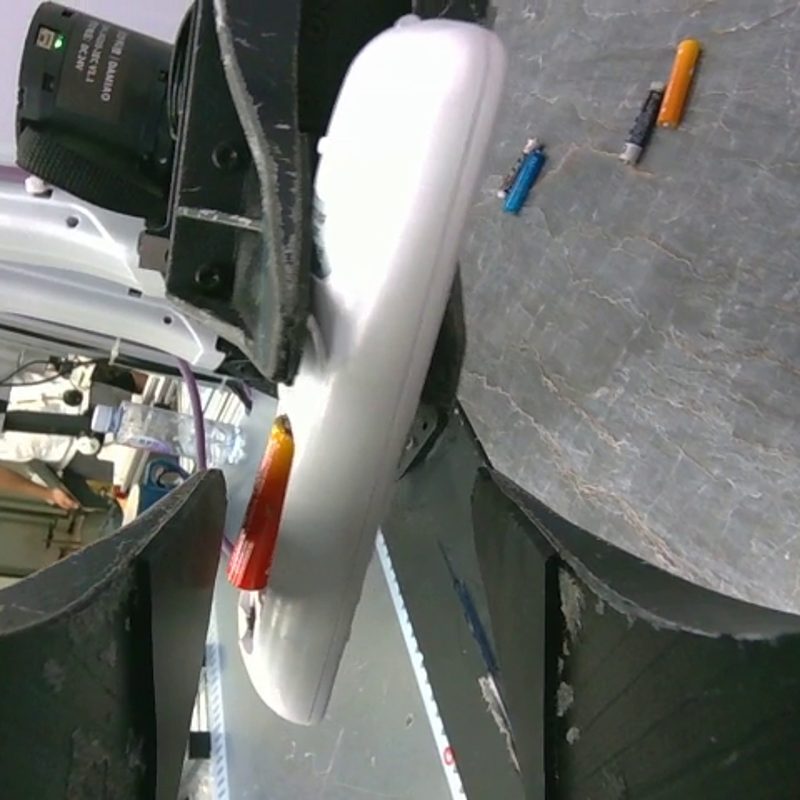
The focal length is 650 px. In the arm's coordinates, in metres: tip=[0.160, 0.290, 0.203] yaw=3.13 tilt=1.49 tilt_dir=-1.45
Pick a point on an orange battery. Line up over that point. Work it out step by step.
Orange battery: pixel (689, 49)
Going straight down, the gripper lands at: (345, 480)
Gap right in the picture: about 0.042 m
Gap up in the picture: about 0.263 m
Picture right, in the arm's axes = (cos(yaw), sin(yaw)) = (cos(3.13), sin(3.13)) = (-1.000, 0.012)
Picture up, in the arm's axes = (-sin(yaw), cos(yaw)) = (-0.012, -1.000)
Move = gap right * picture right + gap up * picture up = 0.042 * (-1.000, 0.012) + 0.263 * (-0.012, -1.000) = (-0.045, -0.262) m
Goal = tip + move = (0.160, 0.290) + (-0.045, -0.262) = (0.115, 0.028) m
Distance to move = sqrt((-0.045)^2 + (-0.262)^2) = 0.266 m
Lined up before the move (within 0.02 m)? 0.266 >= 0.02, so no
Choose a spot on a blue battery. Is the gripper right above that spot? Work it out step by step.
Blue battery: pixel (534, 162)
Going straight down, the gripper lands at: (345, 480)
Gap right in the picture: about -0.067 m (as if seen from straight overhead; perspective puts the point's pixel right of the landing spot)
Gap up in the picture: about 0.291 m
Picture right, in the arm's axes = (cos(yaw), sin(yaw)) = (cos(3.13), sin(3.13)) = (-1.000, 0.012)
Picture up, in the arm's axes = (-sin(yaw), cos(yaw)) = (-0.012, -1.000)
Move = gap right * picture right + gap up * picture up = -0.067 * (-1.000, 0.012) + 0.291 * (-0.012, -1.000) = (0.064, -0.292) m
Goal = tip + move = (0.160, 0.290) + (0.064, -0.292) = (0.224, -0.002) m
Distance to move = sqrt(0.064^2 + (-0.292)^2) = 0.299 m
Lined up (within 0.02 m)? 0.299 >= 0.02, so no
